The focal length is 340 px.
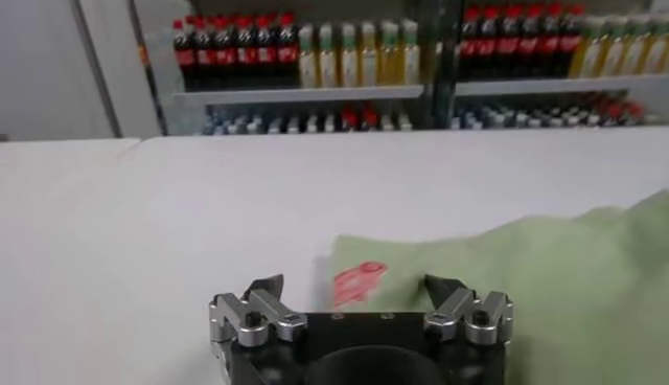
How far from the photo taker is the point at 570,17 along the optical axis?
3.777ft

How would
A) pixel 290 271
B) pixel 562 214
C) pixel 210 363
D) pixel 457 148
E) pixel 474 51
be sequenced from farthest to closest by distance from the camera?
pixel 474 51
pixel 457 148
pixel 562 214
pixel 290 271
pixel 210 363

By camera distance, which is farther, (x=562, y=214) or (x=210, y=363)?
(x=562, y=214)

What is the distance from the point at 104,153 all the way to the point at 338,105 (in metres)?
1.032

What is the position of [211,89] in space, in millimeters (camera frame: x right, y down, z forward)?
(-452, -380, 1225)

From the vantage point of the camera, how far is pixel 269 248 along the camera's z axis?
0.333 meters

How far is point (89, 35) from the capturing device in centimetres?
168.3

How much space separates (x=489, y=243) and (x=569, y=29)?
1226 millimetres

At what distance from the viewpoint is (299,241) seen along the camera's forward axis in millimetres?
341

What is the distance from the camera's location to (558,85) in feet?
3.964

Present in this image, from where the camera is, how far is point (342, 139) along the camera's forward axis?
1.823ft

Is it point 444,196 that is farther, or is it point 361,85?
point 361,85

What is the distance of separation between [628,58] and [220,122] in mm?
1539

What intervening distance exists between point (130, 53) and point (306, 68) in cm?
112.2

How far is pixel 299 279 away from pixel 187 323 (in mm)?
93

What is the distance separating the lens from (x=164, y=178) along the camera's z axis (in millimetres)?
461

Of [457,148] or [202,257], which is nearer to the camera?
[202,257]

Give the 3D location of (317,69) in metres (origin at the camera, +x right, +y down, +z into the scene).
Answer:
(-0.073, -0.446, 1.213)

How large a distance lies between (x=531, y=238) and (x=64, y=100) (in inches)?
91.67

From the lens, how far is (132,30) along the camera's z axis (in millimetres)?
1679

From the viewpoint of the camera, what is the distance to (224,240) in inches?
13.59

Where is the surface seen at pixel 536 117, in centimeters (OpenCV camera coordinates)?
(80.7, -31.6, 138.0)

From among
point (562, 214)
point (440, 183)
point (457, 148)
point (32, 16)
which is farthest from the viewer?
point (32, 16)
